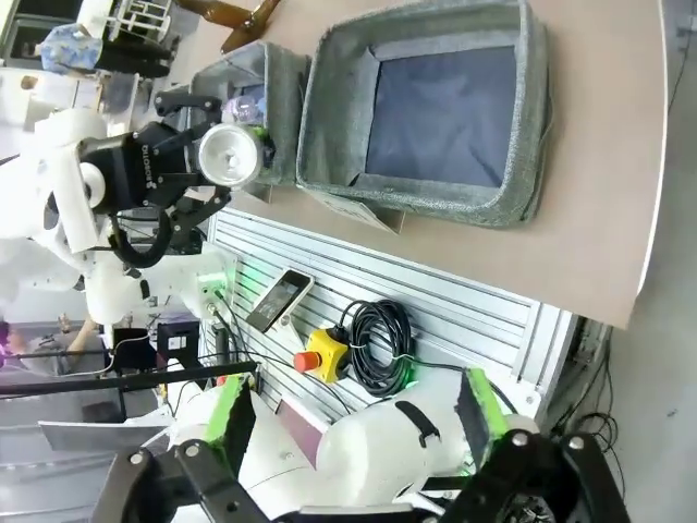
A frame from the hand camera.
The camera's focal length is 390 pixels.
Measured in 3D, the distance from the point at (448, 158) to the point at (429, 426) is 31 centimetres.
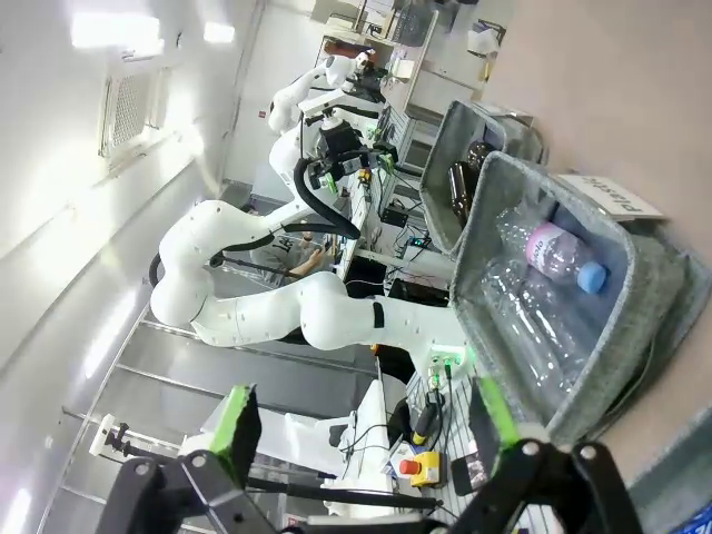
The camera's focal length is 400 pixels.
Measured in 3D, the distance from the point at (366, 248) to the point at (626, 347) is 229 centimetres.
